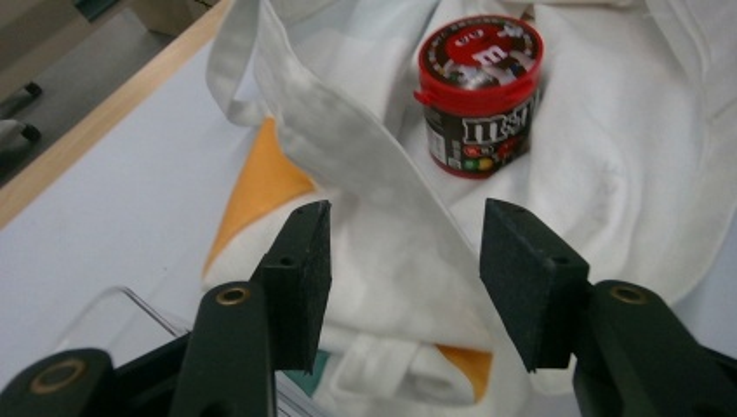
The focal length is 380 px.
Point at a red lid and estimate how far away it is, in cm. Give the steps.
Position in the image: (482, 54)
Opposite edges: (419, 65), (539, 65)
Size in the image = 539 - 419 = 120 px
Actual size: about 6.0 cm
Distance = focal length * actual size / size in the image = 380 * 6.0 / 120 = 19.0 cm
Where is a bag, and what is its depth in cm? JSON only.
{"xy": [623, 174], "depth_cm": 18.4}
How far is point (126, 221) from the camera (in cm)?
29.3
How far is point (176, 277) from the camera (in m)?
0.253
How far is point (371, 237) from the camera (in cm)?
17.2
